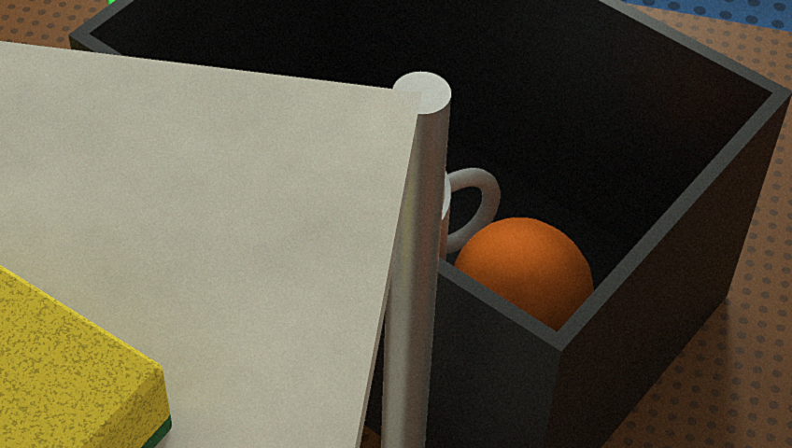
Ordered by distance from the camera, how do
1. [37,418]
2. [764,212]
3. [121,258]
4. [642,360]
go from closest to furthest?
[37,418], [121,258], [642,360], [764,212]

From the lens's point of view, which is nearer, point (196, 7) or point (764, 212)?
point (196, 7)

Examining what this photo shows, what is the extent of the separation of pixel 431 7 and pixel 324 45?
0.352ft

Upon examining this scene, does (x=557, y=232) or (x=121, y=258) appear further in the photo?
(x=557, y=232)

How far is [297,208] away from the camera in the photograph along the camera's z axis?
516mm

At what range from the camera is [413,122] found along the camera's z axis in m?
0.54

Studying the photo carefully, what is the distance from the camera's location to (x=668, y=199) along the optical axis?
0.86m

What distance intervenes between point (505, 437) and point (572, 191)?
0.719 feet

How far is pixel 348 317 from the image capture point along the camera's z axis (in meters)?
0.49

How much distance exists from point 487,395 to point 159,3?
10.66 inches

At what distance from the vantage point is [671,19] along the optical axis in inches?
40.71

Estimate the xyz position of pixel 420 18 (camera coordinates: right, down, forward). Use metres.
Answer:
(0.014, -0.121, 0.901)

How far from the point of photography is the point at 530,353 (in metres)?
0.67

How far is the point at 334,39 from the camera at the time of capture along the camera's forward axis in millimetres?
972

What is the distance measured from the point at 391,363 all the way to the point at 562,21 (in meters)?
0.24

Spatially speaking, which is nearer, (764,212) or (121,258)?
(121,258)

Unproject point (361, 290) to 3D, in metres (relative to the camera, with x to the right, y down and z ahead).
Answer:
(-0.011, 0.021, 0.495)

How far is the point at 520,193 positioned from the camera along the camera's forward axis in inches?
36.62

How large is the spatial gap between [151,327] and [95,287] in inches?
0.98

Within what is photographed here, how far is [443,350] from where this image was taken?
72.2 centimetres

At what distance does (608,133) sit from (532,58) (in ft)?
0.19

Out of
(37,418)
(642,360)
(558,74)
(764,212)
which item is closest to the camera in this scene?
(37,418)

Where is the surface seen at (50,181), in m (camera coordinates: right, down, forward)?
(-0.117, -0.014, 0.521)
